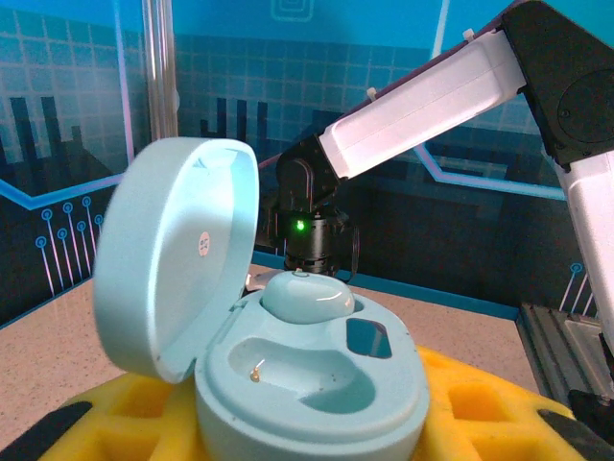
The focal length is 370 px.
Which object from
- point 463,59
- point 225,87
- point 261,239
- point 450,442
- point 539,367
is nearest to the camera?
point 450,442

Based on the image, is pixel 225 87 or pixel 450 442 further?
pixel 225 87

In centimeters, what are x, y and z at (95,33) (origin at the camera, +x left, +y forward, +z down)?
(33.7, 58.9, -31.4)

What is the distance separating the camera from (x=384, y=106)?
342mm

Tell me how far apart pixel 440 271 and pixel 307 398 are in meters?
0.679

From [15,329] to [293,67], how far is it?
0.582 m

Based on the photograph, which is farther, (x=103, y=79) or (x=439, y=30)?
(x=103, y=79)

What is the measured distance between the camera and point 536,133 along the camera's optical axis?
1.874ft

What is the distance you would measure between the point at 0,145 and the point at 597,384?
0.851 metres

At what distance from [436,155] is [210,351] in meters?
0.628

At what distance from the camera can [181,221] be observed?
6.7cm

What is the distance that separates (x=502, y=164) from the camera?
60.0 cm

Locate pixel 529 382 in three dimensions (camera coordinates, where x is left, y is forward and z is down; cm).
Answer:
(-29.1, 48.4, 20.0)

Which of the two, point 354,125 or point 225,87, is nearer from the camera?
point 354,125

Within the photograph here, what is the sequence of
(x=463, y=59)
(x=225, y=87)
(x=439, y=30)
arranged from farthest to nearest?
(x=225, y=87), (x=439, y=30), (x=463, y=59)

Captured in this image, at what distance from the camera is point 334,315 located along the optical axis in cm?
7.9

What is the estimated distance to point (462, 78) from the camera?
1.018 ft

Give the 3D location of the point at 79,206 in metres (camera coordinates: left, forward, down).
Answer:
(0.383, 0.622, -0.039)

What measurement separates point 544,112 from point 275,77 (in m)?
0.490

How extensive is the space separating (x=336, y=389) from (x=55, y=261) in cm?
67.6

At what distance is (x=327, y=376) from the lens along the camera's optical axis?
63 mm

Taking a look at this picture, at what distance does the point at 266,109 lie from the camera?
69.3 cm

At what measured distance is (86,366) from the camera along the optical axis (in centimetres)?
45.5
